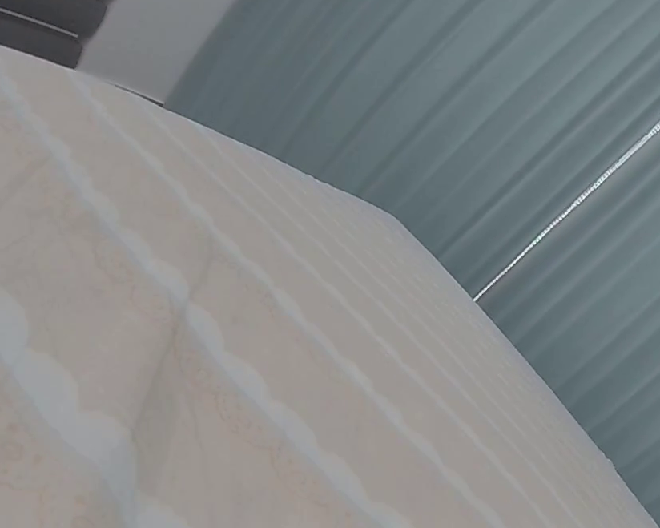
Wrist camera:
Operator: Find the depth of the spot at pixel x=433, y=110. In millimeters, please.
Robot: 1469 millimeters
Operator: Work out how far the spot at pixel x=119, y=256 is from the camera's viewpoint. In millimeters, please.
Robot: 177 millimeters
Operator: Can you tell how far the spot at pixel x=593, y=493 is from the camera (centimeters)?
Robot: 45.1 centimeters
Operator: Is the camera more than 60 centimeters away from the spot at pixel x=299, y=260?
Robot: Nope
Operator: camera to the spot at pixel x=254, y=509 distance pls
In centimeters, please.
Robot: 11.1 centimeters
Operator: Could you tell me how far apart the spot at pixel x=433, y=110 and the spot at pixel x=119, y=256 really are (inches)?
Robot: 57.8 inches
